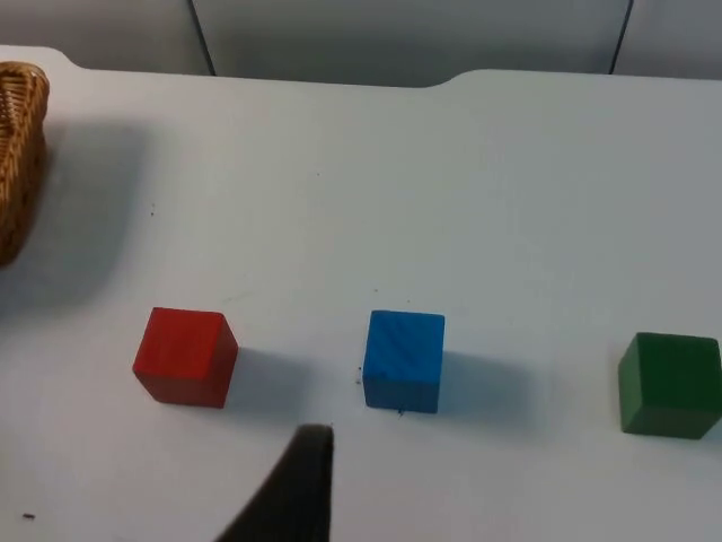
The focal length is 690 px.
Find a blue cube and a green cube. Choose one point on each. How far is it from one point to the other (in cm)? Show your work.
Blue cube: pixel (404, 343), depth ≈ 43.9 cm
Green cube: pixel (670, 373), depth ≈ 41.7 cm
Offset across the image ≈ 15.9 cm
Depth offset = 43.9 - 41.7 = 2.2 cm
Distance = sqrt(offset across the image^2 + depth offset^2) = sqrt(15.9^2 + 2.2^2) = 16.1 cm
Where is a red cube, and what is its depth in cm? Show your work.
Location: (184, 364)
Opposite edges: (138, 352), (233, 362)
Size in pixels = sqrt((233 - 138)^2 + (362 - 352)^2) = 96 px
Physical size ≈ 6.5 cm
Depth = focal length * physical size / size in pixels = 690 * 6.5 / 96 = 46.7 cm
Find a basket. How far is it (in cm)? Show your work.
Location: (24, 81)
Opposite edges: (24, 63), (24, 239)
Size in pixels = 239 - 63 = 176 px
Physical size ≈ 15.0 cm
Depth = focal length * physical size / size in pixels = 690 * 15.0 / 176 = 58.8 cm
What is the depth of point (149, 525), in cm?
43.9
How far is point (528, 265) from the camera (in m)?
0.525
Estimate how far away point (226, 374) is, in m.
0.478
